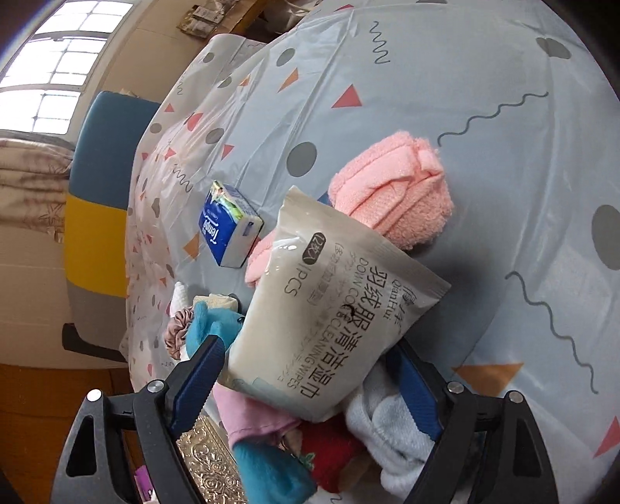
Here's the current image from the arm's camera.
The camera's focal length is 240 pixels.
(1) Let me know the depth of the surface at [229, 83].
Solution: Around 28.8 cm
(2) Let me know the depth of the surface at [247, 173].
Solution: Around 21.8 cm
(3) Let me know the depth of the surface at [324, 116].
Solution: Around 15.8 cm
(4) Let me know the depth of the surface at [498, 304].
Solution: Around 8.1 cm
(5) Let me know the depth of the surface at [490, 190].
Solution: Around 8.4 cm
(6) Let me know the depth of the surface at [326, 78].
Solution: Around 15.8 cm
